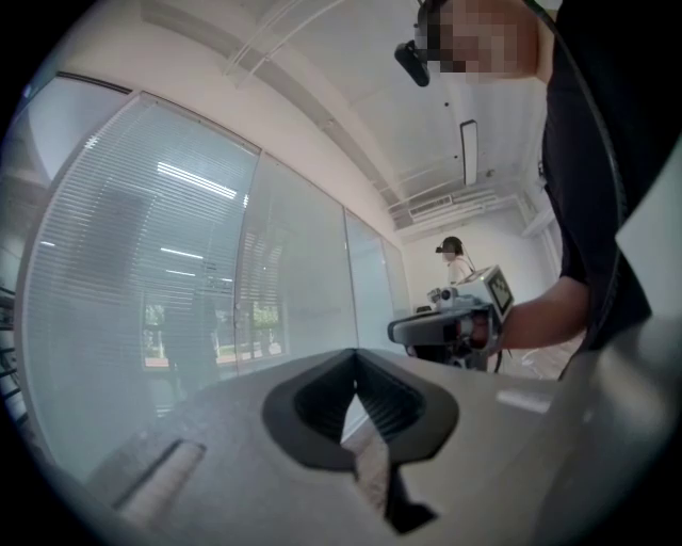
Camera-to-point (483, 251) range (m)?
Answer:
2.51
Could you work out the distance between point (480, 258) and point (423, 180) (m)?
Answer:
1.80
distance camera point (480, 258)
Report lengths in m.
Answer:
2.52
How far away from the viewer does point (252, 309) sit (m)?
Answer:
0.74
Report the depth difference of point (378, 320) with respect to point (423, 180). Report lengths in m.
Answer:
-0.78
